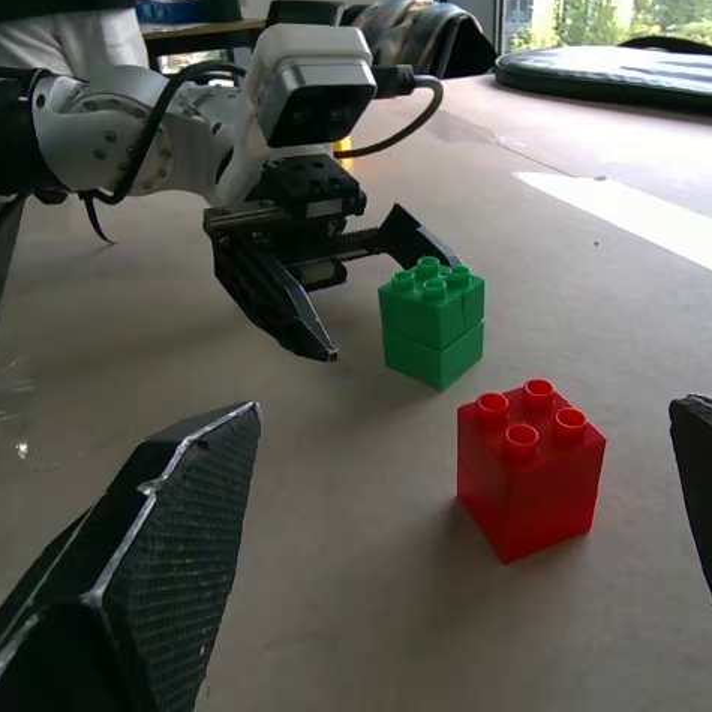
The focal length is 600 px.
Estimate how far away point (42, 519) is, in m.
0.194
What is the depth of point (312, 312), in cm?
23.4
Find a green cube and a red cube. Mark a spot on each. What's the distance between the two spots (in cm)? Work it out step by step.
Green cube: pixel (430, 303), depth ≈ 22.2 cm
Red cube: pixel (531, 450), depth ≈ 15.5 cm
Difference across the image ≈ 5.0 cm
Depth difference = 22.2 - 15.5 = 6.7 cm
Straight-line distance = √(difference across the image² + depth difference²) = √(5.0² + 6.7²) = 8.4 cm
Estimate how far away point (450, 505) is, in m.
0.192
